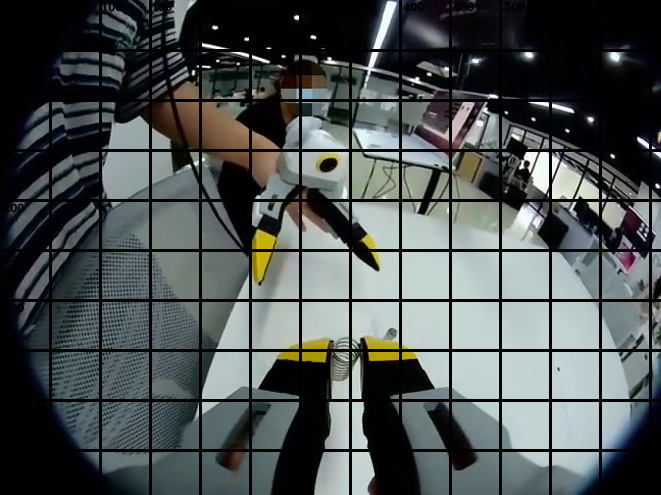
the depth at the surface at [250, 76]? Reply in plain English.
Maybe 3934 millimeters.
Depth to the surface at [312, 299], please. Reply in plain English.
About 301 millimeters from the camera.
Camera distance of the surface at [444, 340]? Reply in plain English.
About 273 millimeters.
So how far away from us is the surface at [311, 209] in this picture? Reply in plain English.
Estimated at 305 millimeters.
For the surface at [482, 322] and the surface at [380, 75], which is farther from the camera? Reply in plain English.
The surface at [380, 75] is deeper.
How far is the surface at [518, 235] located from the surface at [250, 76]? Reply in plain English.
Roughly 6653 millimeters.
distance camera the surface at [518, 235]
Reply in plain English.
Roughly 2658 millimeters.
